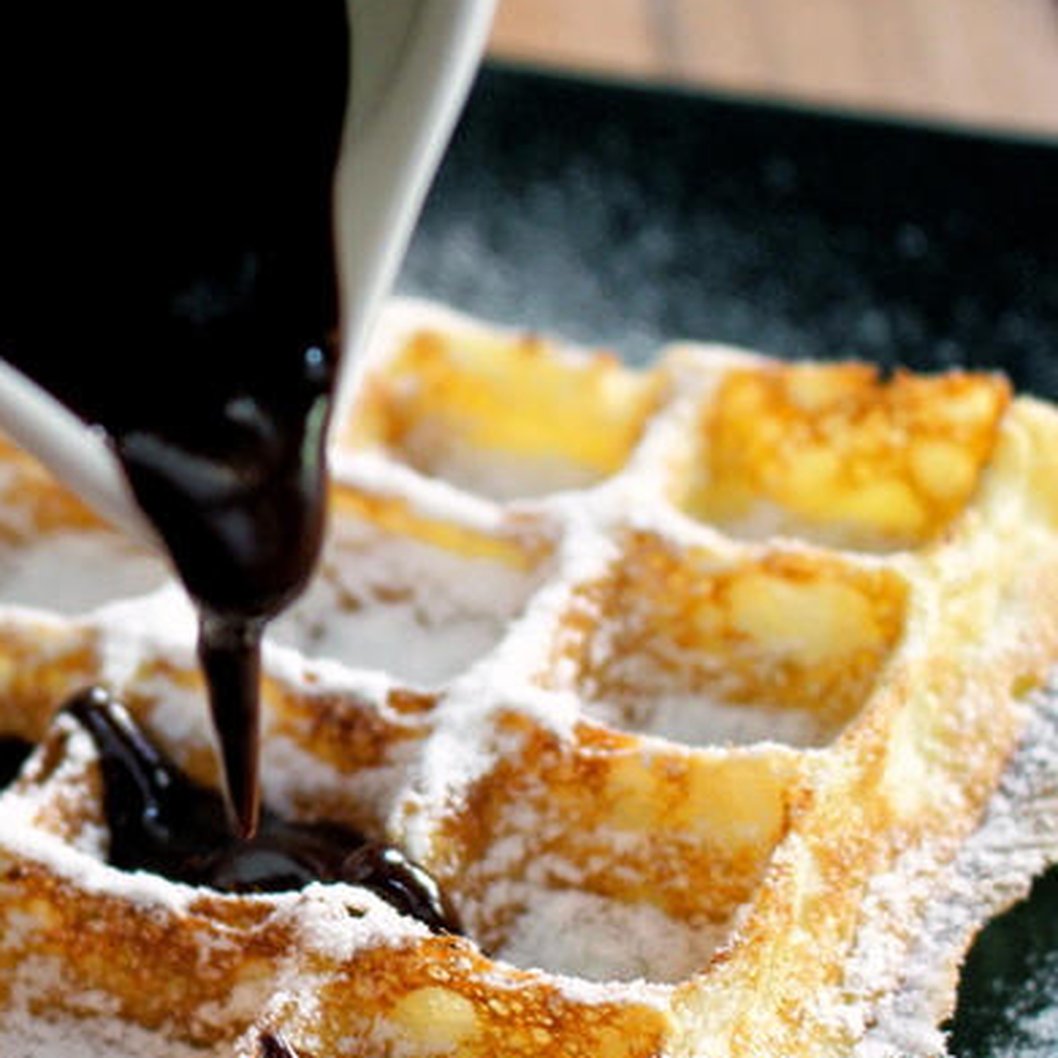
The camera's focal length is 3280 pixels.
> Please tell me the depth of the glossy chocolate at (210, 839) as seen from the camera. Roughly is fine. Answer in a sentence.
It's roughly 0.24 m from the lens.
